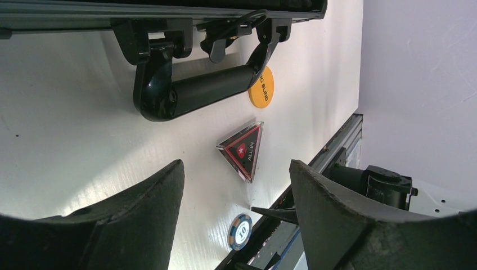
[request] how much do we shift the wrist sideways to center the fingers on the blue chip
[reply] 0.3 centimeters to the right.
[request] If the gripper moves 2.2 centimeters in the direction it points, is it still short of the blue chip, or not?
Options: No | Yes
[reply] No
